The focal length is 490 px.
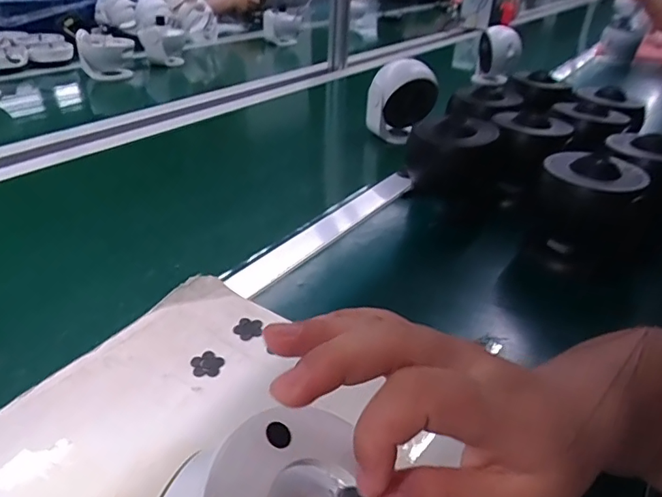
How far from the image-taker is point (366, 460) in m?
0.152

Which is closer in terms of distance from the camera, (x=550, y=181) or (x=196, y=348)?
(x=196, y=348)

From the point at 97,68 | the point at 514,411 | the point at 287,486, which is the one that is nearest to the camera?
the point at 514,411

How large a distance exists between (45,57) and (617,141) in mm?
1268

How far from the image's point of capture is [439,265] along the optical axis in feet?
1.912

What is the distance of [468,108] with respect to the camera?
28.78 inches

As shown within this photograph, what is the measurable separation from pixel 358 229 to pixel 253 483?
0.450m

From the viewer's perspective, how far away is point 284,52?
1.716 m

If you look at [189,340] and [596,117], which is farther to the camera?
[596,117]

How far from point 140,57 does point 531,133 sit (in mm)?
1100

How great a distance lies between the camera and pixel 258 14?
1.933 m

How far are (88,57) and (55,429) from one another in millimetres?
1083

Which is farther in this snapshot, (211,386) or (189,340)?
(189,340)

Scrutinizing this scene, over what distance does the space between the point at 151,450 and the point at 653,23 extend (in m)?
1.703

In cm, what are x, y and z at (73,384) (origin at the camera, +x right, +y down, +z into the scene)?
(-19.7, 10.4, 37.9)

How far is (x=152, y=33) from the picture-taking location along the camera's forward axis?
1274mm

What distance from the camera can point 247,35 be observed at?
169.6cm

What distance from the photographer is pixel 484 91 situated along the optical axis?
29.05 inches

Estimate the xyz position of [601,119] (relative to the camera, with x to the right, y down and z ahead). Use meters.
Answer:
(0.366, -0.173, 0.668)

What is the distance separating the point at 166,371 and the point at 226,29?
165.5 centimetres

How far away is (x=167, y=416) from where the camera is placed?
1.184ft

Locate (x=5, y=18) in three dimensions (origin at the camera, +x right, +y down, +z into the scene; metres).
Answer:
(-0.951, -0.671, 1.446)

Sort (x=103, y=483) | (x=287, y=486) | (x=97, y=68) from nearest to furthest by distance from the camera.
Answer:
(x=287, y=486), (x=103, y=483), (x=97, y=68)
